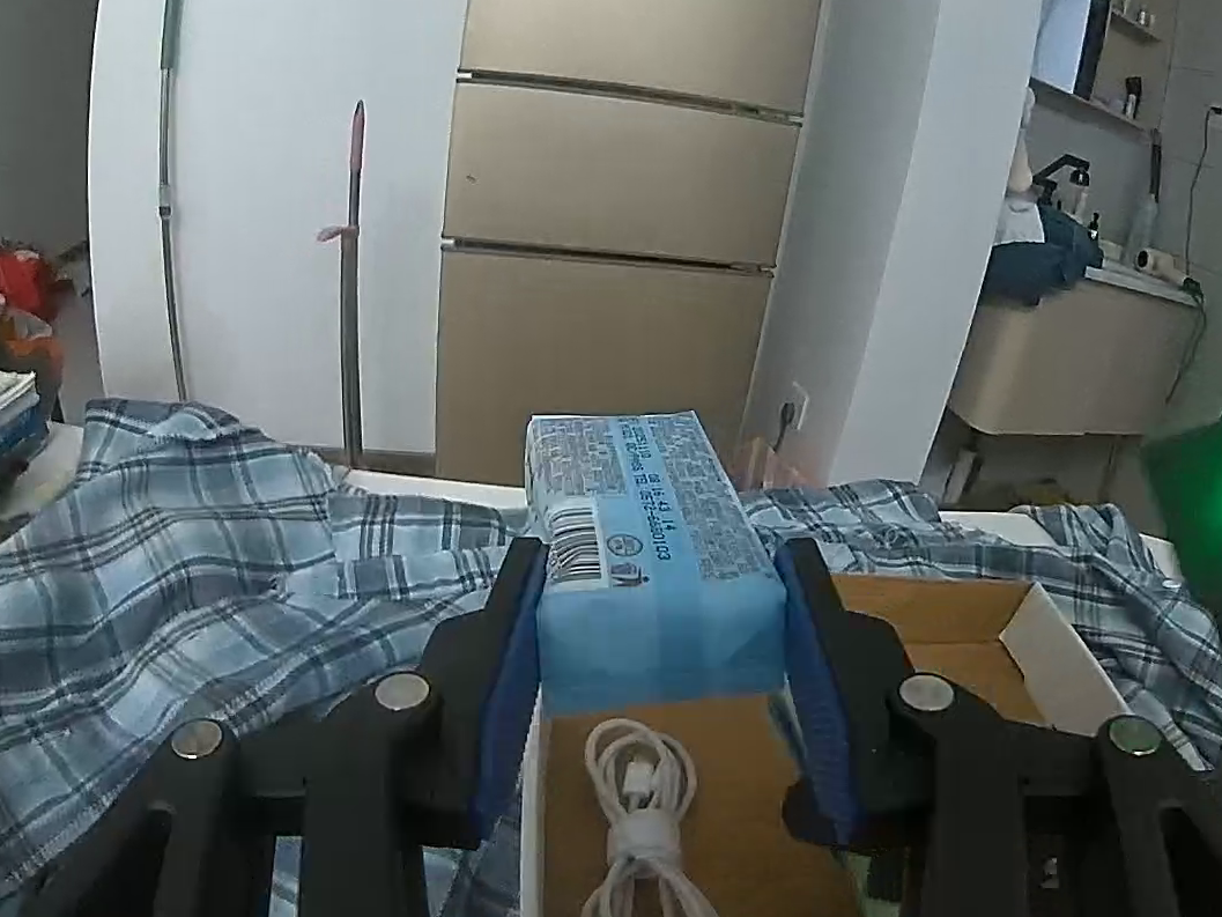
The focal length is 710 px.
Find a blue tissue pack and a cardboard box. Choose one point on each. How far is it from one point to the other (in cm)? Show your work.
Blue tissue pack: pixel (660, 597), depth ≈ 10.6 cm
Cardboard box: pixel (782, 895), depth ≈ 18.9 cm
Gap across the image ≈ 14.6 cm
Depth gap = 18.9 − 10.6 = 8.3 cm
Distance = √(gap across the image² + depth gap²) = √(14.6² + 8.3²) = 16.8 cm
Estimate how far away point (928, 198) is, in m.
1.228
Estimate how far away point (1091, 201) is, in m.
1.799
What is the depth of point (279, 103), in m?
1.278
